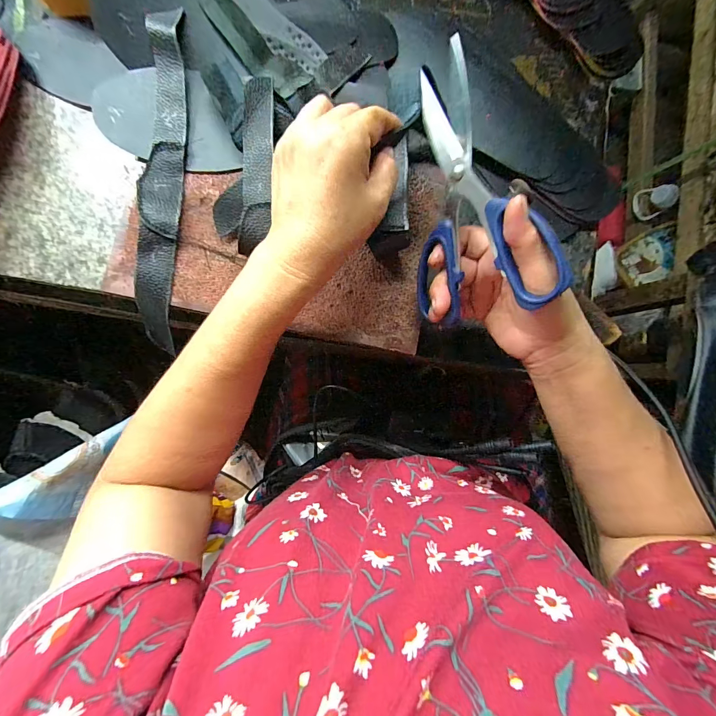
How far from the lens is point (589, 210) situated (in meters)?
0.378

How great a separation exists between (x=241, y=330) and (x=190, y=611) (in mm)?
163

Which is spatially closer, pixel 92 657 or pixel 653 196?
pixel 92 657

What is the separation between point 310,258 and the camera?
0.736 feet

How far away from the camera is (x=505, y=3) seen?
1.312 ft

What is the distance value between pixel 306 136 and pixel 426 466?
0.932 ft

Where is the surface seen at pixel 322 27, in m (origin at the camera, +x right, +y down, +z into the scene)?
(-0.036, -0.334, 0.355)

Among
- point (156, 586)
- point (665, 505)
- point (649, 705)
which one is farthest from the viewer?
point (665, 505)

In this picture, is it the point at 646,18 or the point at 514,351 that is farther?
the point at 646,18

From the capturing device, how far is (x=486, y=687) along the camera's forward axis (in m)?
0.153

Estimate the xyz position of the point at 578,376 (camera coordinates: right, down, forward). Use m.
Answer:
(0.164, 0.014, 0.262)

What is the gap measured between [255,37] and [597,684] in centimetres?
51.1

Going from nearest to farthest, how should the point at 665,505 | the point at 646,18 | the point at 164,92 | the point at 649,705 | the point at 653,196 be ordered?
the point at 649,705 < the point at 665,505 < the point at 164,92 < the point at 653,196 < the point at 646,18

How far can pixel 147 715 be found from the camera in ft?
0.467

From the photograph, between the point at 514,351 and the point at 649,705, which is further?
the point at 514,351

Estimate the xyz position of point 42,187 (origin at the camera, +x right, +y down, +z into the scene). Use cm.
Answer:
(-29.4, -15.9, 32.8)

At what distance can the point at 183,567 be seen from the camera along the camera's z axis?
20.8 centimetres

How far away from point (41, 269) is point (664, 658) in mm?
525

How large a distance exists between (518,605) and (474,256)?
23.3 centimetres

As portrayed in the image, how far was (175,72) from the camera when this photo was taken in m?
0.304

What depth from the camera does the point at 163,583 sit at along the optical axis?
0.644 ft

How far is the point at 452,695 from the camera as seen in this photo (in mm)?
148

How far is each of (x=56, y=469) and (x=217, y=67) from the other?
0.446m
